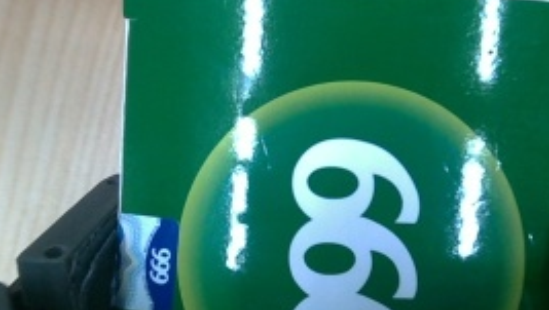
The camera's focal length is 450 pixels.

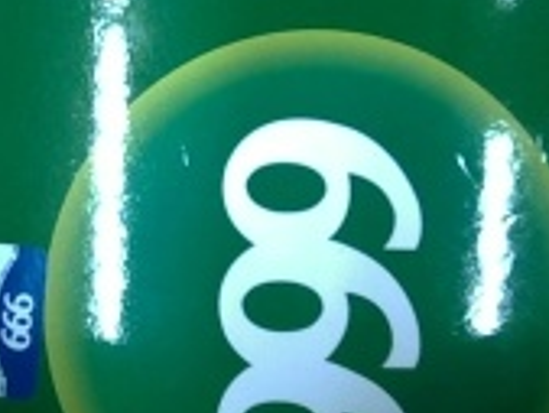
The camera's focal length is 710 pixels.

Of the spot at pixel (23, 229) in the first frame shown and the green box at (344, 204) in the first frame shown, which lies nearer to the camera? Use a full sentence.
Looking at the spot at pixel (23, 229) in the first frame shown and the green box at (344, 204) in the first frame shown, the camera sits closer to the green box at (344, 204) in the first frame shown.

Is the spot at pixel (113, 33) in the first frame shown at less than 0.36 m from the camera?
Yes.

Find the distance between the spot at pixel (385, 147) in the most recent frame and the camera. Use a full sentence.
The range from the camera to the spot at pixel (385, 147) in the most recent frame is 0.074 m.

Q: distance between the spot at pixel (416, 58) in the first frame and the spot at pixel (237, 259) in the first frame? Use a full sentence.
Measured point to point, the spot at pixel (416, 58) in the first frame and the spot at pixel (237, 259) in the first frame are 0.044 m apart.

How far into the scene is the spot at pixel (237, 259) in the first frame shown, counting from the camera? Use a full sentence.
The spot at pixel (237, 259) in the first frame shown appears at a camera distance of 0.072 m.

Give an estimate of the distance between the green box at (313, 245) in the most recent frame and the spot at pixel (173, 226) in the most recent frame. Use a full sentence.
The straight-line distance between the green box at (313, 245) in the most recent frame and the spot at pixel (173, 226) in the most recent frame is 0.015 m.

